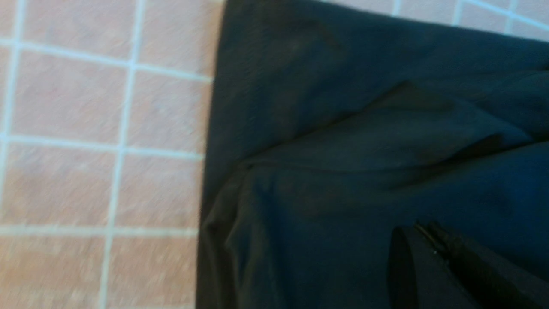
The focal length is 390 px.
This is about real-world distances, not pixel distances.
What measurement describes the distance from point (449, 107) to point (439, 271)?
0.18 meters

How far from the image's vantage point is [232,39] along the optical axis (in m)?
0.20

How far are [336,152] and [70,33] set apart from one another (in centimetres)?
14.6

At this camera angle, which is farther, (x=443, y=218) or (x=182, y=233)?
(x=443, y=218)

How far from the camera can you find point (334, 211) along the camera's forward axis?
227 millimetres

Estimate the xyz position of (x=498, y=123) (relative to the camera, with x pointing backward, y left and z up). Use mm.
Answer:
(-255, -146, 23)

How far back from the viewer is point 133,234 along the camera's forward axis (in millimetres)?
197

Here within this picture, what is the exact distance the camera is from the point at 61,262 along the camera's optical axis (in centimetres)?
18.5

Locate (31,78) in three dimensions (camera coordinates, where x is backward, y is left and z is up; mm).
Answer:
(-171, 108, 36)

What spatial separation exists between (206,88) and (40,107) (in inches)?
2.97

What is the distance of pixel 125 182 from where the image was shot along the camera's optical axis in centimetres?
19.2

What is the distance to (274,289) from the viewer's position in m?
0.21

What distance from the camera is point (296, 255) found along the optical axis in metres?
0.22

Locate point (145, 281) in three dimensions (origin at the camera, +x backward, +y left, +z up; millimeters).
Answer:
(-202, 68, -63)

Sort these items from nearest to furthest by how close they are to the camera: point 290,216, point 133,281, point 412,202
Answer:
point 133,281 < point 290,216 < point 412,202

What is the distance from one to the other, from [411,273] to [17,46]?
179 millimetres

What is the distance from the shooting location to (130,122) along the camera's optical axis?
0.19 m

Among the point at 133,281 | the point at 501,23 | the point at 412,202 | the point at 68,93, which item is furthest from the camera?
the point at 501,23

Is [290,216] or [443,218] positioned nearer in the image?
[290,216]

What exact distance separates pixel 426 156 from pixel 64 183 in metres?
0.20

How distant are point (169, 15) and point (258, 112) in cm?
6.4

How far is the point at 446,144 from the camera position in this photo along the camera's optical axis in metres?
0.24
